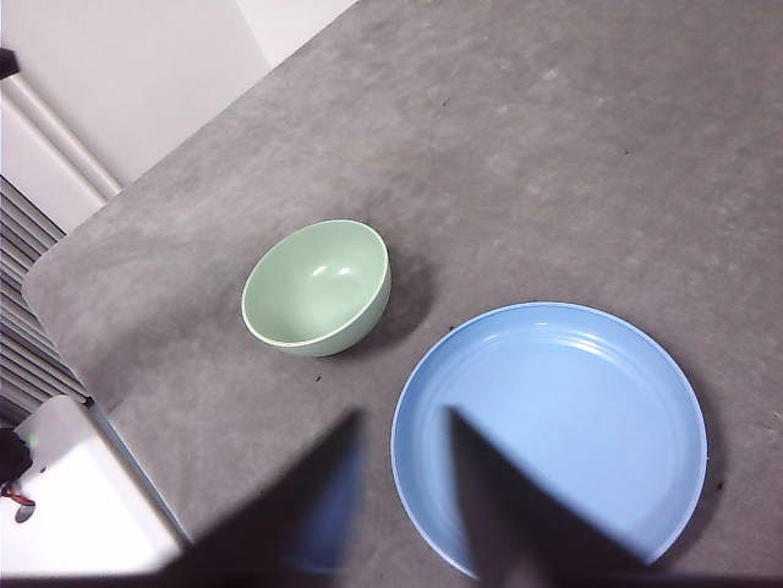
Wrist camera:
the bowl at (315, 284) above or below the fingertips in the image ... above
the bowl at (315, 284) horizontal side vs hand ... left
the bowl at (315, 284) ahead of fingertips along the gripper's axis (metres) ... 0.39
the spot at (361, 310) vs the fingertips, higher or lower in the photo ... higher
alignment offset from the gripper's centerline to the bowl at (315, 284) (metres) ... left by 0.08, then down by 0.11
